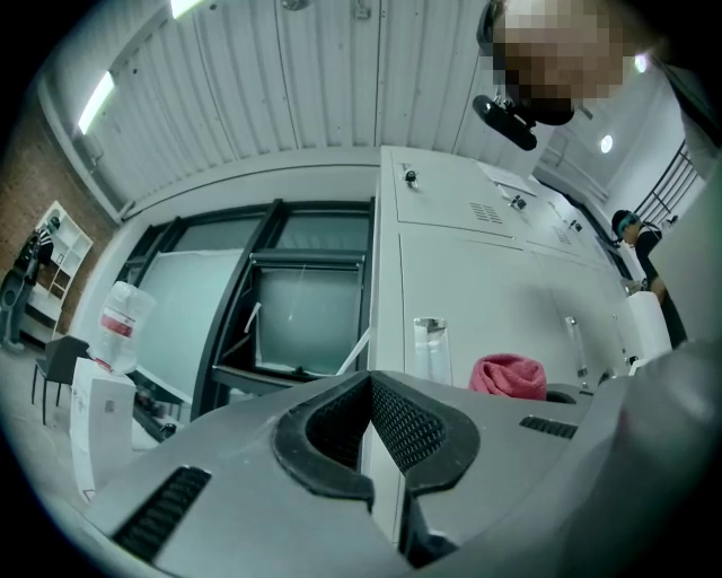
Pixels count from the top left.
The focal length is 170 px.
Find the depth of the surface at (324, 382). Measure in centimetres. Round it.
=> 9
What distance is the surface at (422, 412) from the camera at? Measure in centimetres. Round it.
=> 6
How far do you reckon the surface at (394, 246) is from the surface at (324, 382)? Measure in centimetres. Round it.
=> 22
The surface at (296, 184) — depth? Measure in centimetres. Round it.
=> 137
